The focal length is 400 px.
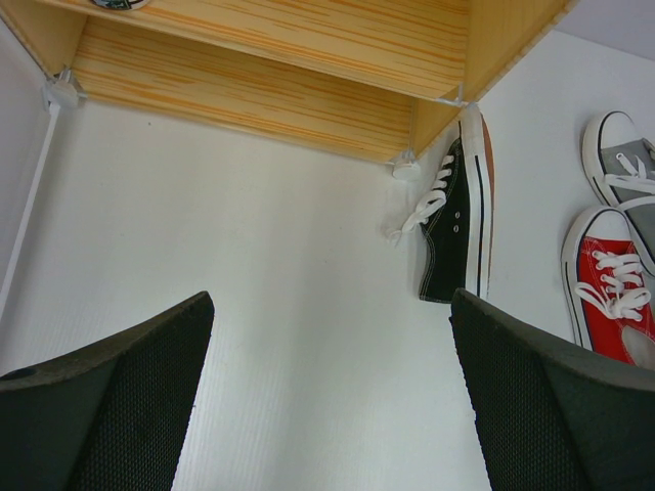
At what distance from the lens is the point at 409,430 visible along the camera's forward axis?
1.505ft

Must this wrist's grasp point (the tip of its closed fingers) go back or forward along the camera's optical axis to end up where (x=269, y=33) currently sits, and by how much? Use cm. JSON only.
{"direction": "forward", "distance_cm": 19.9}

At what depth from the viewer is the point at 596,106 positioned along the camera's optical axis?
61.8 cm

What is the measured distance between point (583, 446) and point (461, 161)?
0.45m

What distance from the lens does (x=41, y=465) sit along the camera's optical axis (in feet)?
0.21

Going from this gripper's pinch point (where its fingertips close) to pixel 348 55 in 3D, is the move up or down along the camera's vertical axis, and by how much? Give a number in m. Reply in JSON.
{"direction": "up", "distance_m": 0.191}

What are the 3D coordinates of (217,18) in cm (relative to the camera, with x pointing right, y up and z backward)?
(-9.9, 19.5, -34.0)

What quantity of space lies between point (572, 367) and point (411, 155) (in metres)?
0.44

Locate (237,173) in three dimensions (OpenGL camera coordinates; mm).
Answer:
(-113, 88, -476)

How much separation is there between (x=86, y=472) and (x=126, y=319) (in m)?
0.39

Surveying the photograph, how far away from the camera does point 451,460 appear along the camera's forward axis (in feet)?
1.51

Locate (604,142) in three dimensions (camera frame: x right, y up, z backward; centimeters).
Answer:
(38.3, 14.8, -56.0)

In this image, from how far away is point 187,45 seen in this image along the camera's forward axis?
1.557 ft

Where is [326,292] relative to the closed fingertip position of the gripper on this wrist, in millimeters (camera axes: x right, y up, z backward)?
(-6, -34, -321)

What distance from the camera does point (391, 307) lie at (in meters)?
0.48

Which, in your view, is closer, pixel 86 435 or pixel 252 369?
pixel 86 435

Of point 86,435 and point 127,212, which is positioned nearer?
point 86,435

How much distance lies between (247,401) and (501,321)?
380 mm

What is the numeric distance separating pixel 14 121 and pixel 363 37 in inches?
13.16

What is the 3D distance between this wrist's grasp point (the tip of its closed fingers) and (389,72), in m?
0.28

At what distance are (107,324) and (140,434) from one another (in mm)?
375

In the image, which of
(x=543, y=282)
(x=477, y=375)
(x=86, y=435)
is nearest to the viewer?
(x=86, y=435)

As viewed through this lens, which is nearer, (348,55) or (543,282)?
(348,55)

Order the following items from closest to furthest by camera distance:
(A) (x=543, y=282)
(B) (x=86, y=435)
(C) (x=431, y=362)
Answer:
1. (B) (x=86, y=435)
2. (C) (x=431, y=362)
3. (A) (x=543, y=282)

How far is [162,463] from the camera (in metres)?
0.11

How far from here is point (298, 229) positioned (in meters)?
0.48

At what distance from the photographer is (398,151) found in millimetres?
505
